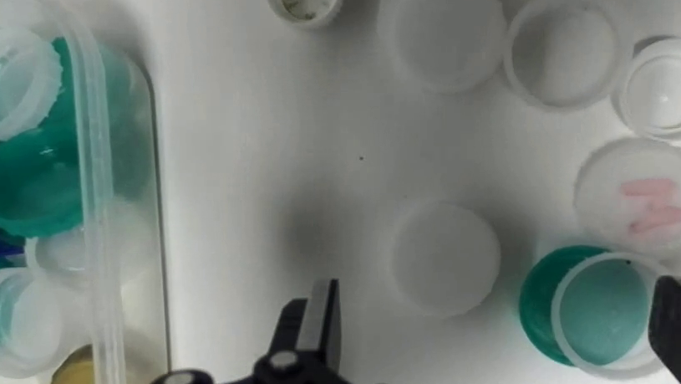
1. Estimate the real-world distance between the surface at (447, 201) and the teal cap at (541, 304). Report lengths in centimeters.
about 4.8 centimeters
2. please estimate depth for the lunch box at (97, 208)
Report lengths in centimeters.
about 18.3 centimeters
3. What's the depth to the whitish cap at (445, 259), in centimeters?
about 19.3 centimeters
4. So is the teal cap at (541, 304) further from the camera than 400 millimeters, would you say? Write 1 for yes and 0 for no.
0
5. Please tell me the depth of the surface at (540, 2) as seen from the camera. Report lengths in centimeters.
about 19.3 centimeters
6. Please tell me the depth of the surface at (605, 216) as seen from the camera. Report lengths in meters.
about 0.183 meters
